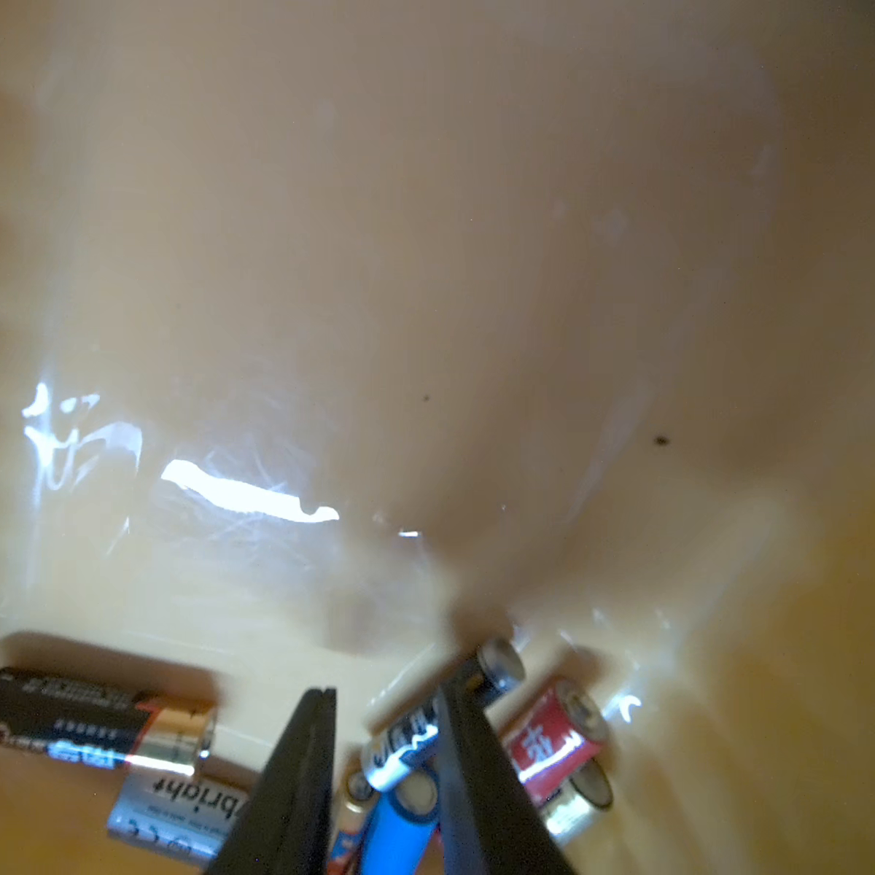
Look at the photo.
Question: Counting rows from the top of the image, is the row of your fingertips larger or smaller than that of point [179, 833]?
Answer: smaller

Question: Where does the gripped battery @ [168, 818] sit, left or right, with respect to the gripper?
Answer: left

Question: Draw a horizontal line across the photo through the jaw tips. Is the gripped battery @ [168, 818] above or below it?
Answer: below

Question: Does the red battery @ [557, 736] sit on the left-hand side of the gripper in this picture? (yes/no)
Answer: no

